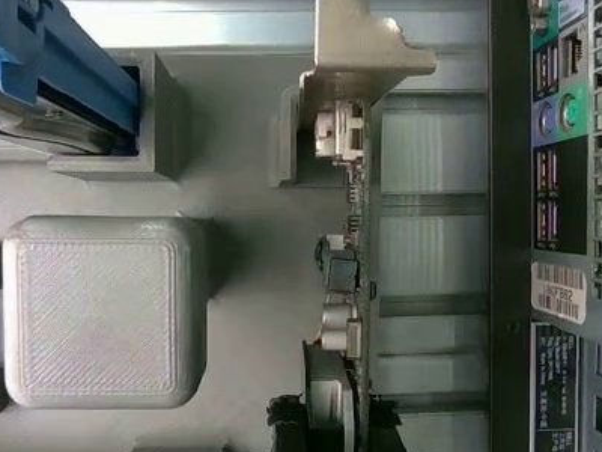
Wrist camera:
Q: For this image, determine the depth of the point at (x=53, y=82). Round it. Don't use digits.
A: twelve centimetres
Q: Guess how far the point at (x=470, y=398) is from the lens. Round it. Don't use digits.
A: twenty-three centimetres
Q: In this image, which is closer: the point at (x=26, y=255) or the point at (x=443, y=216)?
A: the point at (x=26, y=255)
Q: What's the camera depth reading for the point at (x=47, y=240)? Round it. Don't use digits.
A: eight centimetres
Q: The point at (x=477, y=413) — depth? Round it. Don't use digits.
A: twenty-three centimetres
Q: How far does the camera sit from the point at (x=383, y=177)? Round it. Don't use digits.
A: twenty-three centimetres
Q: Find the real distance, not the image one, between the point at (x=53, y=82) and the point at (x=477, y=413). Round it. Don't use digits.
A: twenty centimetres
